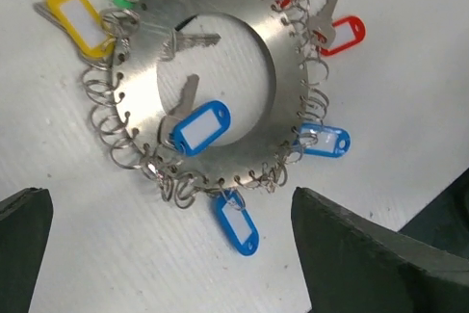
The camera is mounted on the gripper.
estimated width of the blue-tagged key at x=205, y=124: 2.3 cm
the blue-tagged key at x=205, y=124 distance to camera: 26.7 cm
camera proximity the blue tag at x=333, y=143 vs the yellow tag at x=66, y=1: the yellow tag
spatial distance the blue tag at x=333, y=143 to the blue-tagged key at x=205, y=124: 10.5 cm
